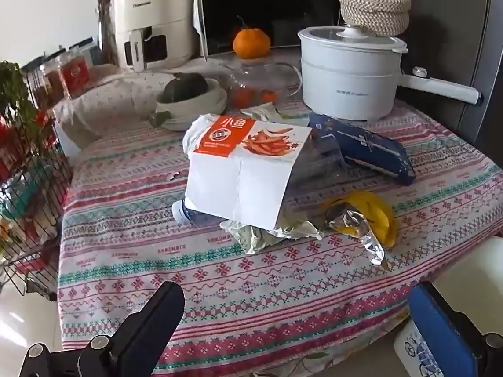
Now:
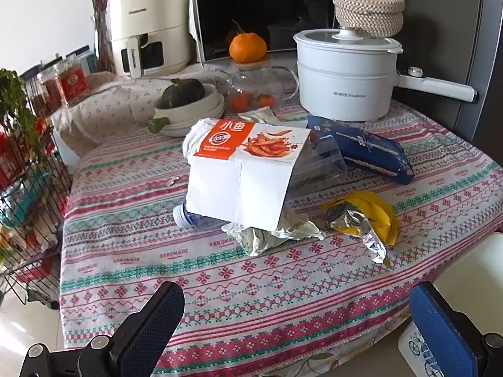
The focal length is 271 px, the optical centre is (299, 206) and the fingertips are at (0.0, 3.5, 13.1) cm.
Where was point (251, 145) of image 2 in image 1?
[251, 142]
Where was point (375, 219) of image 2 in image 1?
[374, 220]
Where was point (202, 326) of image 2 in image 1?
[198, 322]
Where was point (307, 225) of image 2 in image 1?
[305, 225]
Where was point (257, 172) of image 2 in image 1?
[256, 170]
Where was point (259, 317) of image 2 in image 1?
[255, 315]
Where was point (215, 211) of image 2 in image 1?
[213, 208]
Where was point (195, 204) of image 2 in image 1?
[193, 201]
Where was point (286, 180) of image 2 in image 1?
[285, 179]
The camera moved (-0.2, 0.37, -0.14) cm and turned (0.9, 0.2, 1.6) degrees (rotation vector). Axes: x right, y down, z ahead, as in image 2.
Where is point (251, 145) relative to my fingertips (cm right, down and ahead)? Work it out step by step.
Same point in image 1: (251, 142)
Lens distortion: small
Corrected for the turn = (251, 142) rotated by (-0.9, -0.2, -1.6) degrees = (248, 148)
Shift in x = 248 - 251 = -3 px, too small to triangulate
Estimated depth ≈ 28.5 cm
Right of the camera ≈ -5.2 cm
Down from the camera ≈ -6.6 cm
From the fingertips = (right, down, depth) - fingertips = (-5.2, -6.6, 28.5) - (0.0, 3.5, 13.1) = (-5.2, -10.1, 15.4) cm
If I closed now, would that point be between the fingertips? no
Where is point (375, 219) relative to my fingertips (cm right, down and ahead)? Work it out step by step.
Same point in image 1: (374, 220)
Lens distortion: small
Corrected for the turn = (374, 220) rotated by (-0.9, -0.2, -1.6) degrees = (373, 222)
Shift in y = 222 - 219 = 3 px, too small to triangulate
Estimated depth ≈ 32.2 cm
Right of the camera ≈ 9.3 cm
Down from the camera ≈ 1.6 cm
From the fingertips = (right, down, depth) - fingertips = (9.3, 1.6, 32.2) - (0.0, 3.5, 13.1) = (9.3, -1.9, 19.1) cm
If I closed now, would that point be between the fingertips? no
